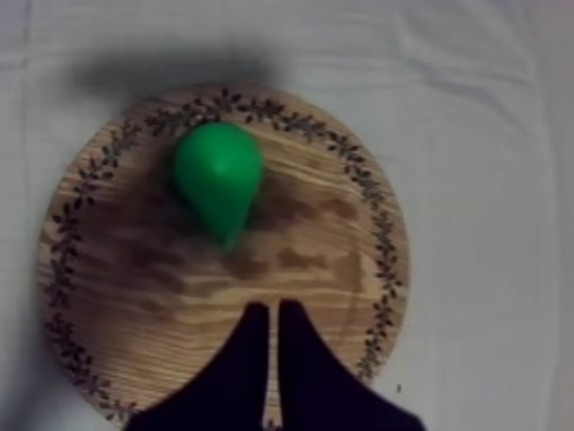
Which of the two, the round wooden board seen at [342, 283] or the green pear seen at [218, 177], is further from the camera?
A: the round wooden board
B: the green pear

A

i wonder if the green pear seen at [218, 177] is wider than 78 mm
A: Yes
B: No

B

